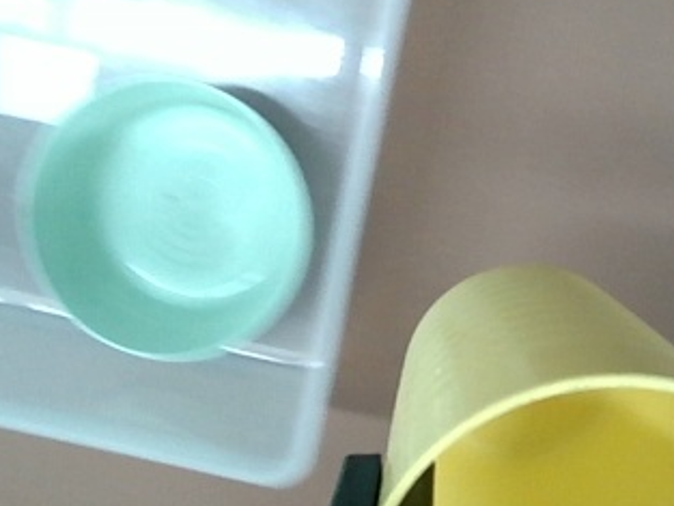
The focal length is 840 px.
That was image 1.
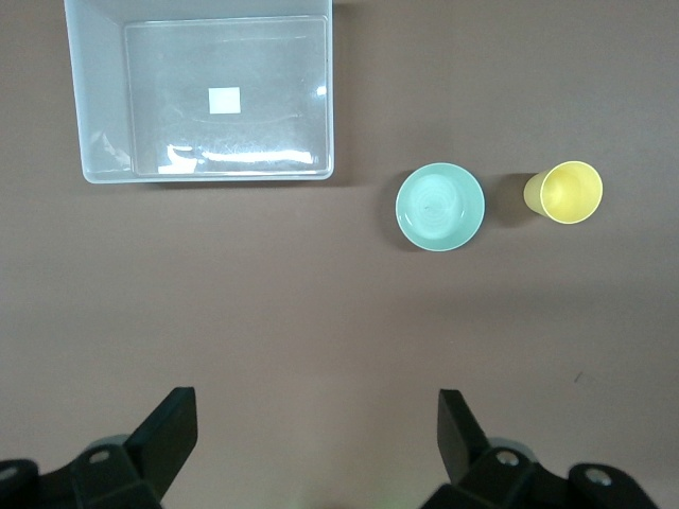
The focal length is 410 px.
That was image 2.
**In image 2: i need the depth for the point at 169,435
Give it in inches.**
5.0 in.

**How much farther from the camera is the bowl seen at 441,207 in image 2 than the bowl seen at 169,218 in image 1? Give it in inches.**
7.7 in.

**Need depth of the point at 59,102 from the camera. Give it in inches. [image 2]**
23.6 in.

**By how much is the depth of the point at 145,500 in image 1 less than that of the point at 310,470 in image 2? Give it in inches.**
9.4 in.

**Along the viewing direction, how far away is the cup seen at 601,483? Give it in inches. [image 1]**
8.2 in.

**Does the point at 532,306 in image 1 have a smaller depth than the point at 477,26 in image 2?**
Yep.

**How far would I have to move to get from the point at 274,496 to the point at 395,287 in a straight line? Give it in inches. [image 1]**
4.9 in.

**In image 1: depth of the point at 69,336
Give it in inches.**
16.2 in.

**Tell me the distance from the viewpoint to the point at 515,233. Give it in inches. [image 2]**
23.7 in.

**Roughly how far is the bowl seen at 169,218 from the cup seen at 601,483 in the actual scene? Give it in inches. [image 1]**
10.1 in.

